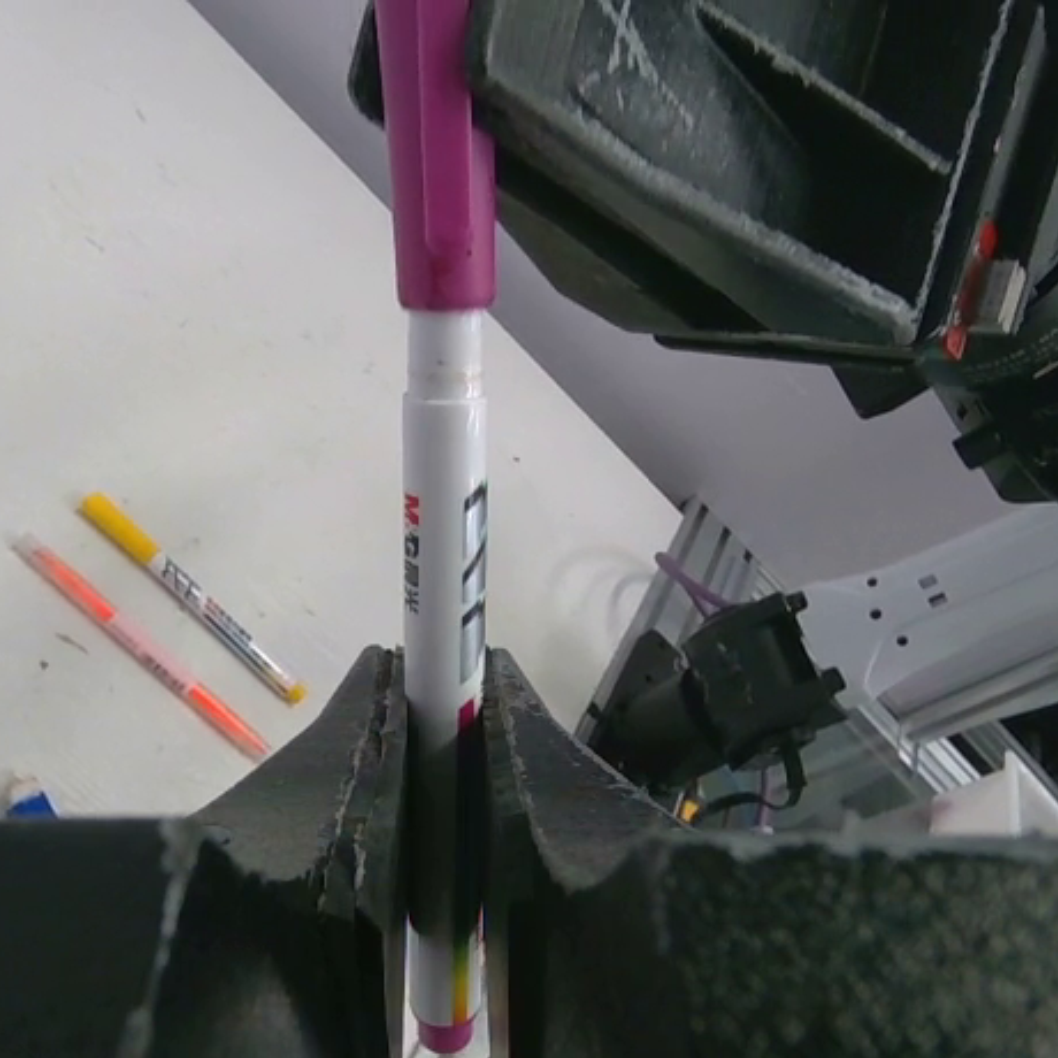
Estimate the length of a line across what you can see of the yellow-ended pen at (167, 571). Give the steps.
Actual span ≈ 14.2 cm
Opposite edges: (86, 497), (303, 696)
Span in the image = √((303 − 86)² + (696 − 497)²) = 294 px
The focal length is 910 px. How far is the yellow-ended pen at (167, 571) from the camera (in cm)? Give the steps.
Depth = focal length × actual span ÷ span in the image = 910 × 14.2 ÷ 294 = 44.0 cm
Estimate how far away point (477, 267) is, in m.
0.096
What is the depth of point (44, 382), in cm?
45.9
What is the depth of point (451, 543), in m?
0.106
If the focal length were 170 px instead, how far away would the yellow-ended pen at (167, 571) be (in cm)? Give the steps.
Depth = focal length × actual span ÷ span in the image = 170 × 14.2 ÷ 294 = 8.2 cm
